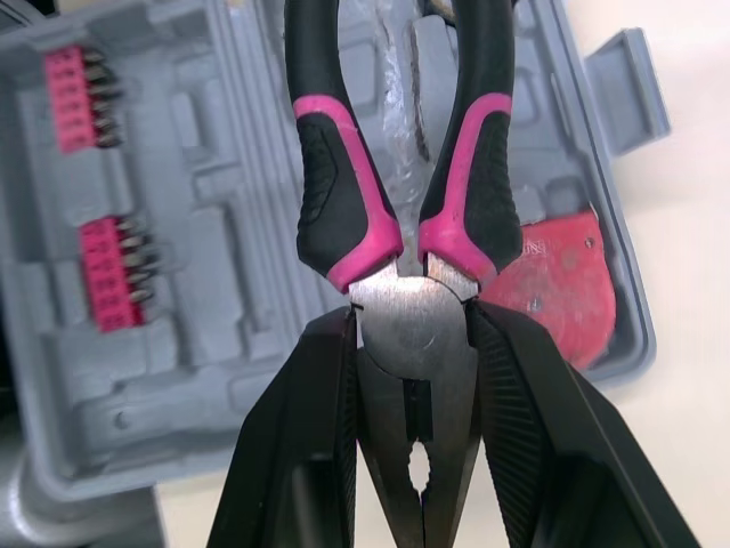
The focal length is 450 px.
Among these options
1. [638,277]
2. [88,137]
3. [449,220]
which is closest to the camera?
[449,220]

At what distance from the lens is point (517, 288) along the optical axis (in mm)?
171

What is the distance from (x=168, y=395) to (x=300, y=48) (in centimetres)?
15.6

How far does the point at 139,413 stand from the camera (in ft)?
0.625

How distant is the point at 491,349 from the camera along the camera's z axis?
7.7 centimetres

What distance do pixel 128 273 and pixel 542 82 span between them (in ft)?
0.627

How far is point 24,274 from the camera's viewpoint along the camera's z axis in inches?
7.51

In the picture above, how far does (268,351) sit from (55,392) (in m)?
0.095

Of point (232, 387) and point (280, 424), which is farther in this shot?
point (232, 387)

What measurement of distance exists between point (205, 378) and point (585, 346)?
0.497 feet

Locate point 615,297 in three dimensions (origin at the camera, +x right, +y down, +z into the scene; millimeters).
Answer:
(98, 9, 175)

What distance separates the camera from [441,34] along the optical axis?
0.623ft

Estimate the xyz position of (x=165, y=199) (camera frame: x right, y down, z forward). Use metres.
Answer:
(-0.088, -0.033, 0.196)

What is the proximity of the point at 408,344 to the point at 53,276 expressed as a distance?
7.09 inches

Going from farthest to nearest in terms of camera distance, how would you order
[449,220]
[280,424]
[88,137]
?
[88,137] → [449,220] → [280,424]

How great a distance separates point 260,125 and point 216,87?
0.098 feet

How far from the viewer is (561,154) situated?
0.183 metres

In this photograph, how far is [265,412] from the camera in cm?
6.6

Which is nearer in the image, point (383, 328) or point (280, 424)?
point (280, 424)

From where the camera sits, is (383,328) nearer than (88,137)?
Yes

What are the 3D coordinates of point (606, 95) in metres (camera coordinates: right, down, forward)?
(0.093, -0.070, 0.173)

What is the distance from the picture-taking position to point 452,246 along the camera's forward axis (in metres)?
0.084

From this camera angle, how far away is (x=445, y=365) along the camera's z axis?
85mm
